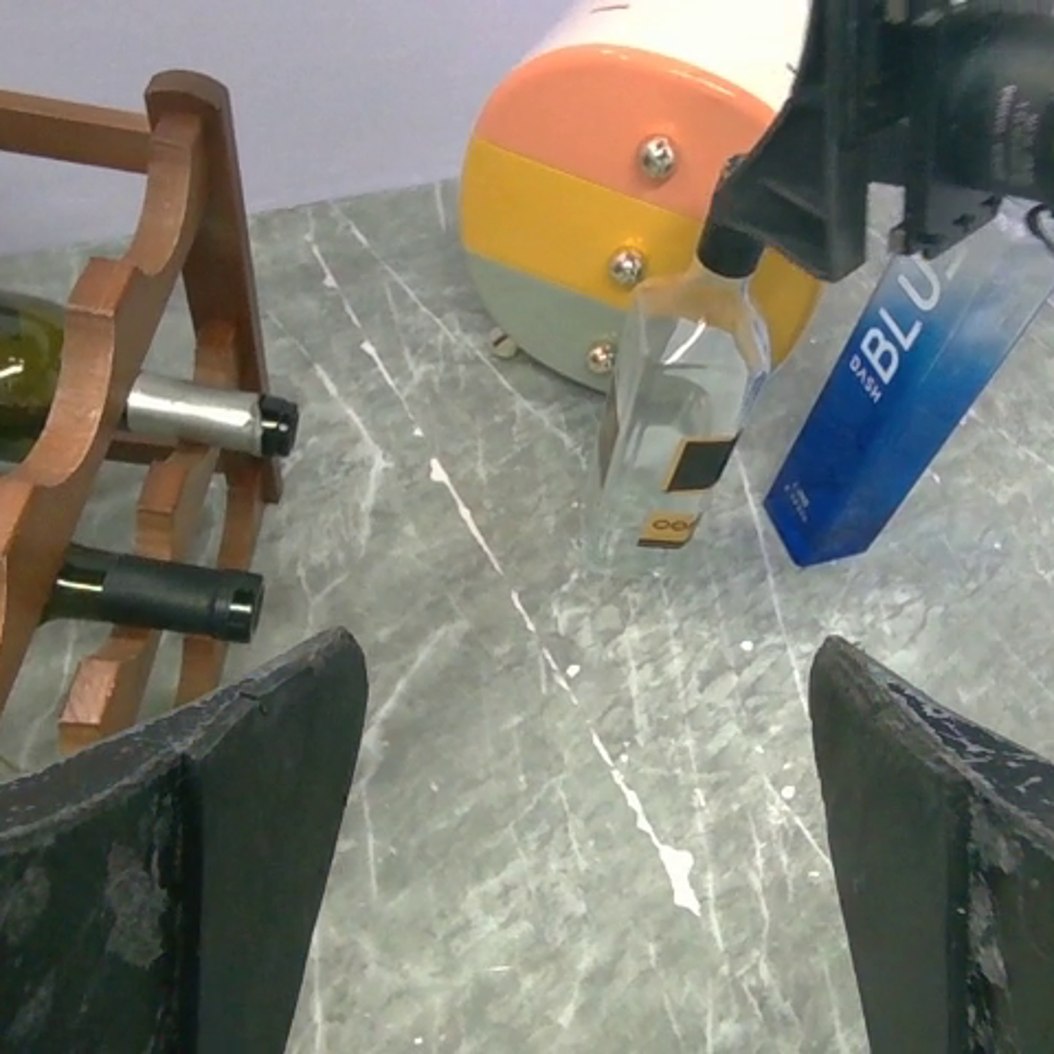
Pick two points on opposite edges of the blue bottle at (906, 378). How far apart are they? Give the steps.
True size ≈ 7.9 cm
Opposite edges: (848, 338), (963, 418)
Apparent size = √((963 - 848)² + (418 - 338)²) = 140 px
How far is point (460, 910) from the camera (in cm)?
47.1
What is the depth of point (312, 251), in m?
0.719
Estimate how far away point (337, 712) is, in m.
0.133
